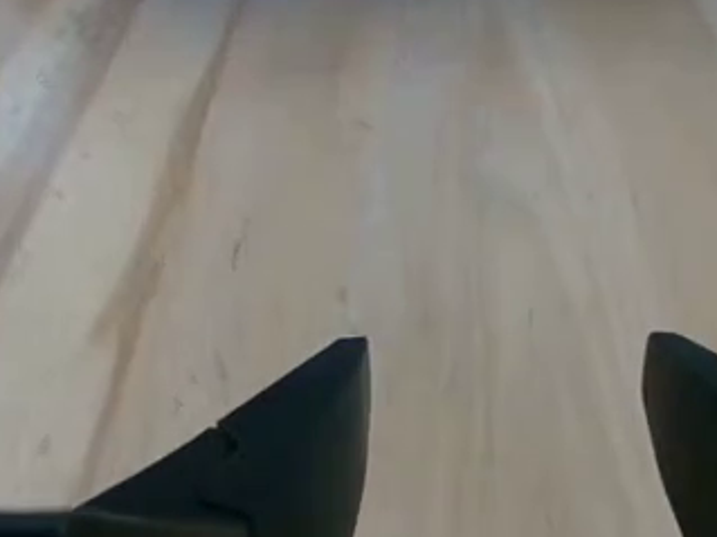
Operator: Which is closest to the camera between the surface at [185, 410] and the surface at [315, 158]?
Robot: the surface at [185, 410]
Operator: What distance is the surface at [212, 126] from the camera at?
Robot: 25.7 centimeters
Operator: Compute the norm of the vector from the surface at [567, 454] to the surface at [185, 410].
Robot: 9.2 centimeters
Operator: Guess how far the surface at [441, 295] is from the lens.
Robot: 19.5 centimeters
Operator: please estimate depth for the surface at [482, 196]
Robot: 21.7 centimeters
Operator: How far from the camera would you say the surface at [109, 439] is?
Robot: 18.3 centimeters
